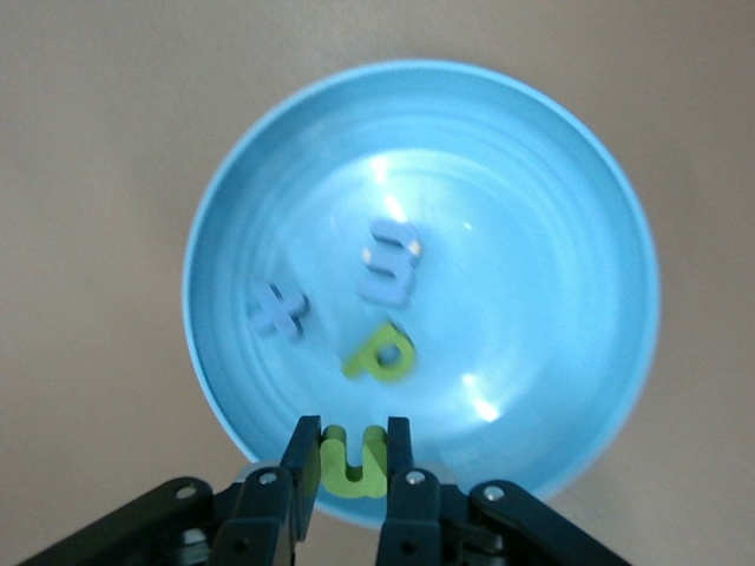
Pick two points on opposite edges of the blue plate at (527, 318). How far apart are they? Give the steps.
Physical size: about 19.7 cm
Edges: (190, 238), (658, 303)
Apparent size = sqrt((658 - 190)^2 + (303 - 238)^2) = 472 px
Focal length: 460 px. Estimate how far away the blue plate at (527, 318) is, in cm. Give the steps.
Depth = focal length * physical size / apparent size = 460 * 19.7 / 472 = 19.2 cm
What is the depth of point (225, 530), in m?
0.090
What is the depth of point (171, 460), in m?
0.232
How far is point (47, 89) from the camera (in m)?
0.218
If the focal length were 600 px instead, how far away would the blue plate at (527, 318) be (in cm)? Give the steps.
Depth = focal length * physical size / apparent size = 600 * 19.7 / 472 = 25.0 cm
